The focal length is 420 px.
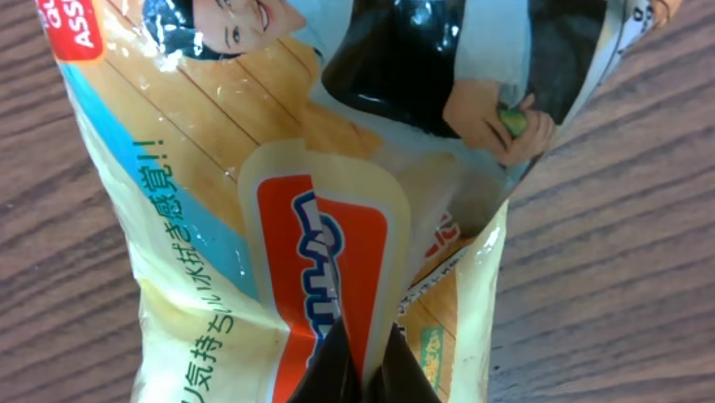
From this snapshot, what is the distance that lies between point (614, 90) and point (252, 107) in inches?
3.78

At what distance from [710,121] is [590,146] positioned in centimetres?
3.2

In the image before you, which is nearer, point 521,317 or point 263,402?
point 263,402

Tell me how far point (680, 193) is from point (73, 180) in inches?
7.03

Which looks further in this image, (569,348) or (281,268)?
(569,348)

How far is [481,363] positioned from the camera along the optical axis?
121 mm

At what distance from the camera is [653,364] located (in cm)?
12.9

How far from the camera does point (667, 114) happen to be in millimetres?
112

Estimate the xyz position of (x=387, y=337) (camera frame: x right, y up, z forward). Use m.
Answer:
(0.005, -0.024, 0.075)

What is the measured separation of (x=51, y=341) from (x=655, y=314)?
0.630ft

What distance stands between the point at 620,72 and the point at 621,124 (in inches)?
0.55

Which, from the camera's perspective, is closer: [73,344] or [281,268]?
[281,268]

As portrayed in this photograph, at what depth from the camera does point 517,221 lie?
0.12m

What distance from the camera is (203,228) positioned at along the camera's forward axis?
96 millimetres

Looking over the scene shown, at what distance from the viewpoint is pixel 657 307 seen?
4.90 inches

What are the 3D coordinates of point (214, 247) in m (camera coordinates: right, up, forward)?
(-0.033, -0.010, 0.097)

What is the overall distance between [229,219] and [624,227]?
0.11 m

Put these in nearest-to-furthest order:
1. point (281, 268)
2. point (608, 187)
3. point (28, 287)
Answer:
1. point (281, 268)
2. point (608, 187)
3. point (28, 287)

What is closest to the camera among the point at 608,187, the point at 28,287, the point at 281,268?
the point at 281,268

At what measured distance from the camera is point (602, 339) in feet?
0.42

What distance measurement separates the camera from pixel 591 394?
0.13 metres

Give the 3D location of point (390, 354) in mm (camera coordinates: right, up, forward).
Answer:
(6, -27, 76)

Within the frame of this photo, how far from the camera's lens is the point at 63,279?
13.7cm
